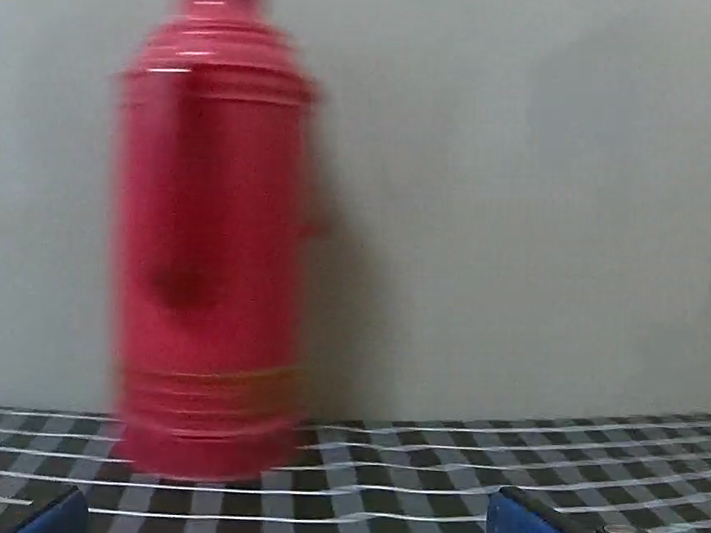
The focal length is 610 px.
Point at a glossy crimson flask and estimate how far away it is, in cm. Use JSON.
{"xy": [215, 91], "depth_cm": 36.0}
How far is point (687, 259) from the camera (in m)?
0.554
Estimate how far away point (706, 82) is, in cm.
51.8
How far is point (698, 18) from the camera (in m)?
0.503
